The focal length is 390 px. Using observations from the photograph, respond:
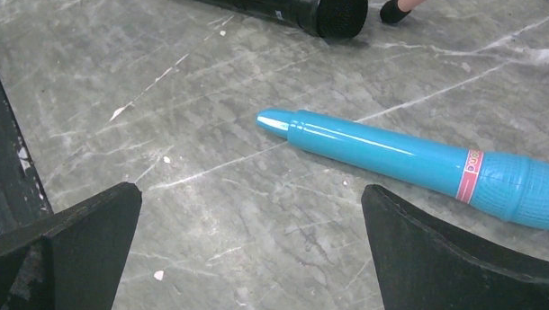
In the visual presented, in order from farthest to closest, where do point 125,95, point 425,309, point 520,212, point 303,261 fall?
point 125,95 > point 303,261 > point 520,212 > point 425,309

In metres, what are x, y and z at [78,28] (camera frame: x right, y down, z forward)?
(-0.241, -0.156, 0.467)

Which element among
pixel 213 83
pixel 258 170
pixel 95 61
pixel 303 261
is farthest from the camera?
pixel 95 61

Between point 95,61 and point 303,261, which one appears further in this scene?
point 95,61

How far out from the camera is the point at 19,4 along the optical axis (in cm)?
51.6

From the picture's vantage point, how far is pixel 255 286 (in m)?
0.318

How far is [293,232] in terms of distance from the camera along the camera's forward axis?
1.054ft

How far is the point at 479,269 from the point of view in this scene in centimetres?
7.2

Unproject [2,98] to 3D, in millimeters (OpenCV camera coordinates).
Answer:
(-339, -70, 470)

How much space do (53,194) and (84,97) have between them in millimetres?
111

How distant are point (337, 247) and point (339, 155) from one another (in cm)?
7.2

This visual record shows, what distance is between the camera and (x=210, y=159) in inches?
14.27

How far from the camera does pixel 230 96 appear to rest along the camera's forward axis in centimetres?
37.5

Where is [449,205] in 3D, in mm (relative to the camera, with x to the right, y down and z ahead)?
(130, 37, 294)

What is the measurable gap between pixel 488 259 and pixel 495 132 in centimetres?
25.5

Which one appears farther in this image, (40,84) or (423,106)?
(40,84)

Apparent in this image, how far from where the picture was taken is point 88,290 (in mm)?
109

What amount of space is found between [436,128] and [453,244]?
0.243m

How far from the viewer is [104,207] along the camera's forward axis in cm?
11.9

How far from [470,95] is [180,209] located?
0.867 feet

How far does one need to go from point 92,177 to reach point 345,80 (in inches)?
10.65

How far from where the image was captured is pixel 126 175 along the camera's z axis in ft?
1.262

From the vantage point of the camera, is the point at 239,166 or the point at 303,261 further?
the point at 239,166
